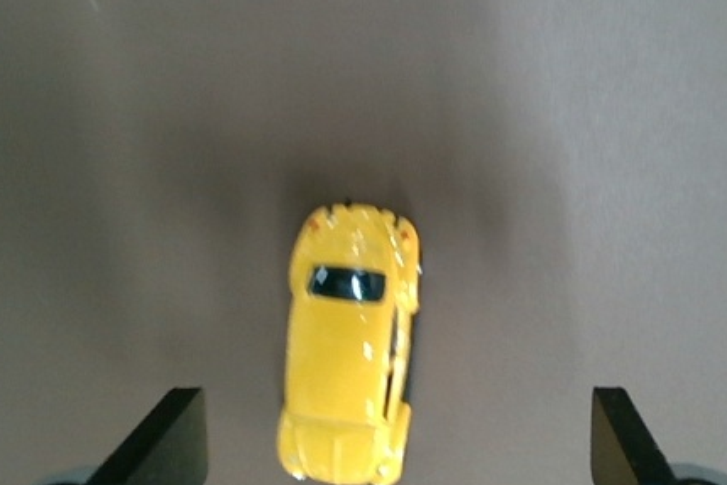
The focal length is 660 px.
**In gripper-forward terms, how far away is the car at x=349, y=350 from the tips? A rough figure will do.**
Approximately 5 centimetres.

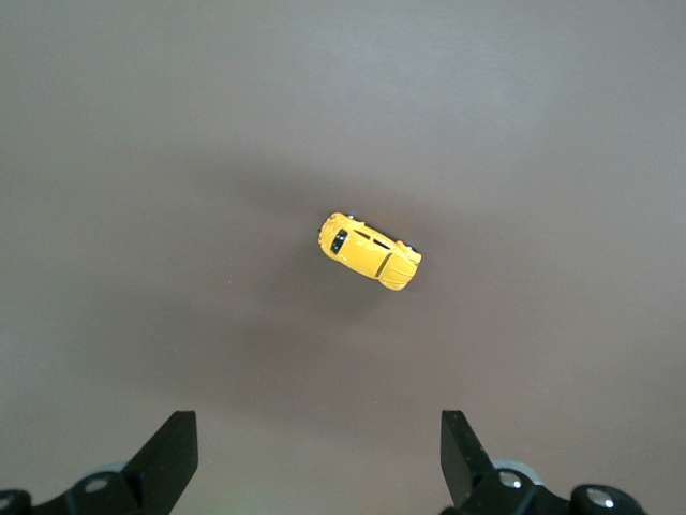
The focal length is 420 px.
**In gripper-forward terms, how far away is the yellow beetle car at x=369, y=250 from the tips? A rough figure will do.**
Approximately 24 centimetres.

